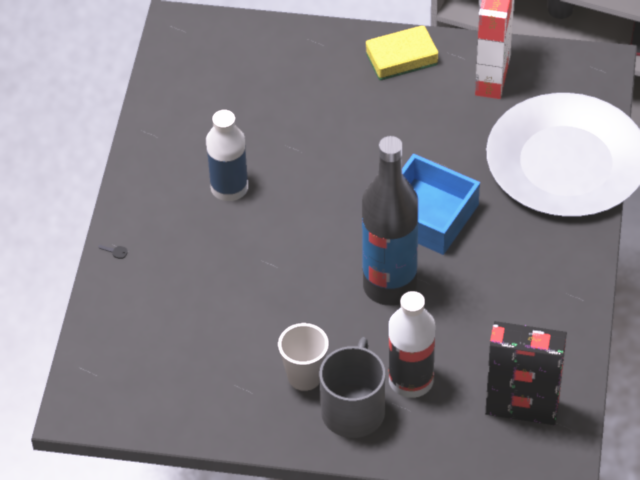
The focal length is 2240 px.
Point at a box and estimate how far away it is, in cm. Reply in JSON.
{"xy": [493, 47], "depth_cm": 327.3}
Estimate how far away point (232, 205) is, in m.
3.24
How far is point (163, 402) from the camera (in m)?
3.03
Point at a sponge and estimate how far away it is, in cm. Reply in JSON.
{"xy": [401, 53], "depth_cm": 338.0}
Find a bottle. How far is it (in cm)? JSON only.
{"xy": [389, 229], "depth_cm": 299.0}
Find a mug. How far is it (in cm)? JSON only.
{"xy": [352, 391], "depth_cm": 303.2}
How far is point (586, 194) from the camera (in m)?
3.23
